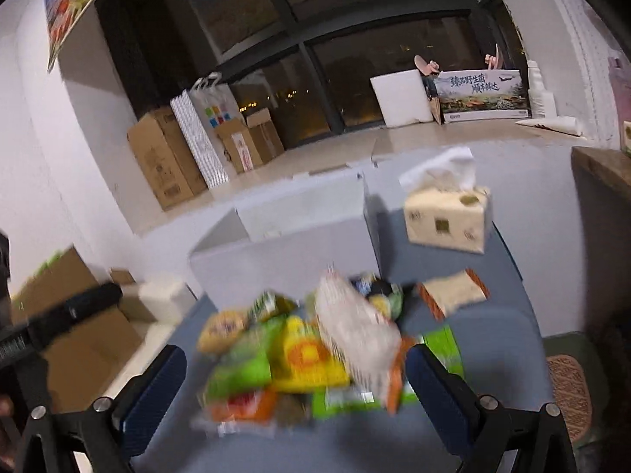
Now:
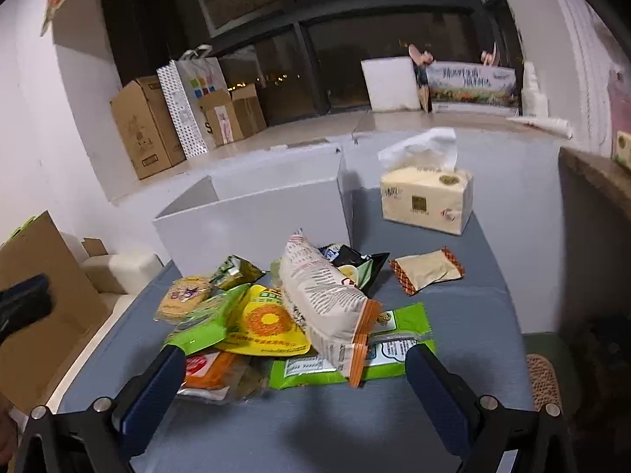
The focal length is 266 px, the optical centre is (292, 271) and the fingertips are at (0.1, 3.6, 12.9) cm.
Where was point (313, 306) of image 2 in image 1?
[350, 341]
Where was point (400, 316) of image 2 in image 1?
[430, 342]
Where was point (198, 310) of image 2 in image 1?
[239, 346]
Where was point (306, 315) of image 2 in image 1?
[343, 348]
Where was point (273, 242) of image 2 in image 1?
[304, 274]
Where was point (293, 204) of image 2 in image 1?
[324, 239]
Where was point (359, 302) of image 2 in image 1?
[394, 339]
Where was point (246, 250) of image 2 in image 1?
[280, 283]
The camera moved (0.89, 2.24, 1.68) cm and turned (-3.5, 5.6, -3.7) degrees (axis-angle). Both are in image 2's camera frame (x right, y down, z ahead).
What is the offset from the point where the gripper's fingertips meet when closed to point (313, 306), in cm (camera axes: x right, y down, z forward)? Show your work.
Same point in image 1: (350, 341)
Lens distortion: too large to triangulate
Depth by eye ≈ 20.1 cm
Right of the camera = (x − centre x) × depth / focal length = (313 − 292) × 20.1 / 266 = 1.6 cm
Down from the camera = (y − centre y) × depth / focal length = (306 − 271) × 20.1 / 266 = 2.6 cm
Offset = (right, down, depth) − fingertips = (1.6, 2.6, 20.1) − (0.1, 3.6, 12.9) = (1.5, -1.0, 7.2) cm
Would closing now pinch that exact spot? no
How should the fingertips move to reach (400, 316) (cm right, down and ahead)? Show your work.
Same point in image 1: (430, 342)
Lens distortion: too large to triangulate
Depth by eye ≈ 23.8 cm
Right of the camera ≈ 10.4 cm
Down from the camera ≈ 4.4 cm
Offset = (right, down, depth) − fingertips = (10.4, 4.4, 23.8) − (0.1, 3.6, 12.9) = (10.3, 0.8, 10.9) cm
Would closing now pinch that exact spot? no
